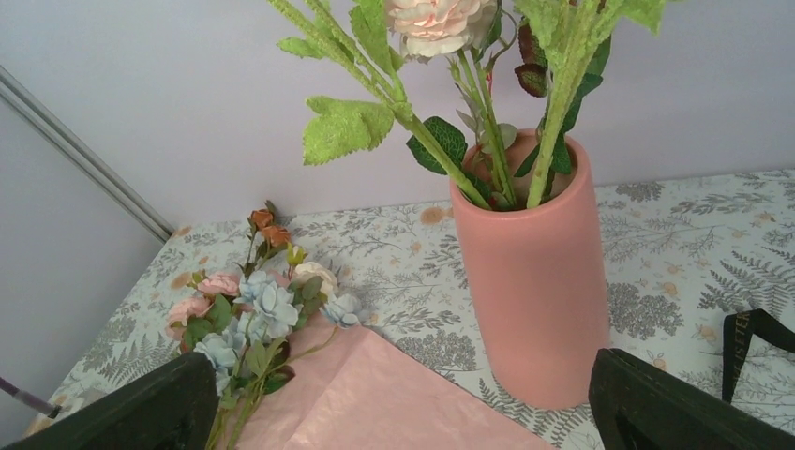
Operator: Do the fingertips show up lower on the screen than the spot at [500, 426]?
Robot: no
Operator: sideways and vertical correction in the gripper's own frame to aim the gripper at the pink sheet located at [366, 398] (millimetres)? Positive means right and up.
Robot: [-49, -318]
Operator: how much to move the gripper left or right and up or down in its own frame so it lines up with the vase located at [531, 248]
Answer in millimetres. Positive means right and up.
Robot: [75, -45]
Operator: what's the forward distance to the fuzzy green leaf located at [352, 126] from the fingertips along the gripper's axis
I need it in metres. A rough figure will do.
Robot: 0.11
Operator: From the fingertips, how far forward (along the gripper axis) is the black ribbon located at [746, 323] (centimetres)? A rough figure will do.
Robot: 25
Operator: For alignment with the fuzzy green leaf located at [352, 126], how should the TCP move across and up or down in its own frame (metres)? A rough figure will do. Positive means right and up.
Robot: [-0.03, 0.04]
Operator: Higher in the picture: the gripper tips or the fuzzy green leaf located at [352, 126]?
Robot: the fuzzy green leaf located at [352, 126]
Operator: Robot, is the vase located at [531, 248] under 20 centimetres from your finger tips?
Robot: yes
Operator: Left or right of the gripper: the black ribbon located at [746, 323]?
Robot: right
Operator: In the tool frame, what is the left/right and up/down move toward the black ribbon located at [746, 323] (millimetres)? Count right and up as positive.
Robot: [327, -176]
